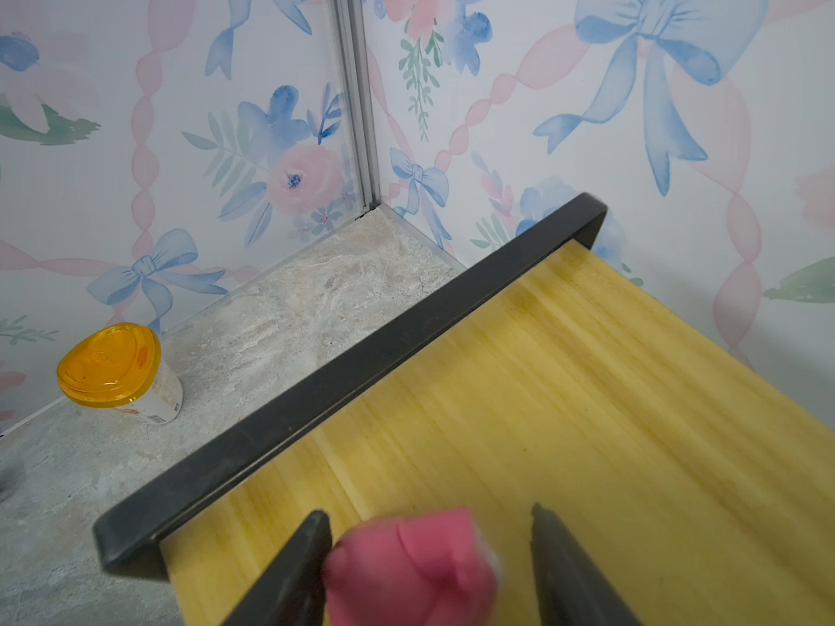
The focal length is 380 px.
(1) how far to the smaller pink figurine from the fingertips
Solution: Around 1 cm, I'd say.
